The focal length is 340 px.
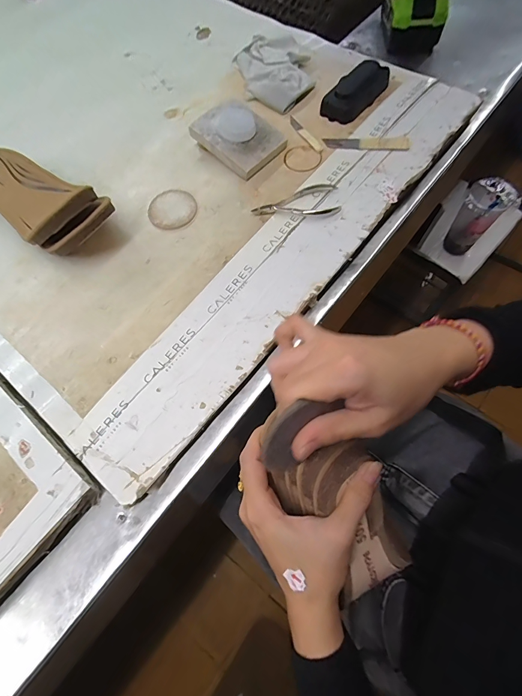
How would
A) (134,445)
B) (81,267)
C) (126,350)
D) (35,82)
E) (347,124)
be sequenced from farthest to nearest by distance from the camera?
(35,82) > (347,124) > (81,267) > (126,350) > (134,445)

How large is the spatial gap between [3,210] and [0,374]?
0.632ft

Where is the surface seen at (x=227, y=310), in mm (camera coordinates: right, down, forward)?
(-35, -40, 362)

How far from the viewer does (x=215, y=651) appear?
35.74 inches

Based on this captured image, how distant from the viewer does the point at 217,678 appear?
87.3 cm

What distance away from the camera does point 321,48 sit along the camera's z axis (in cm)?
51.6

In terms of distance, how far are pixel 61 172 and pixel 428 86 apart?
19.86 inches

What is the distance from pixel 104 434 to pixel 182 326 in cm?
12.9

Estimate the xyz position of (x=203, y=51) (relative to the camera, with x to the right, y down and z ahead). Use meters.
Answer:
(-0.090, -0.465, 0.532)

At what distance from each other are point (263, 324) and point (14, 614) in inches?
13.19

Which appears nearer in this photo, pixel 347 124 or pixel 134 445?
pixel 134 445

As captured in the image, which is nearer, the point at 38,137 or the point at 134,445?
the point at 134,445

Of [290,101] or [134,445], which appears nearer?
[134,445]

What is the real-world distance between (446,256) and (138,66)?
77.0 cm

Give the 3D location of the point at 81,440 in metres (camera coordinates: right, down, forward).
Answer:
(-0.170, 0.087, 0.322)

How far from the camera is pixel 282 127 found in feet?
1.495

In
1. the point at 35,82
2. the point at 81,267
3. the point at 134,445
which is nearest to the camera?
the point at 134,445

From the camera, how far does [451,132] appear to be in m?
0.426

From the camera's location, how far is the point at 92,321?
365mm

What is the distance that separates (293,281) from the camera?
1.212 ft

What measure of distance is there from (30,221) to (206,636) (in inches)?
42.48

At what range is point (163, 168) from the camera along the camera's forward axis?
44.2cm

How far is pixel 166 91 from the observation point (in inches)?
19.84
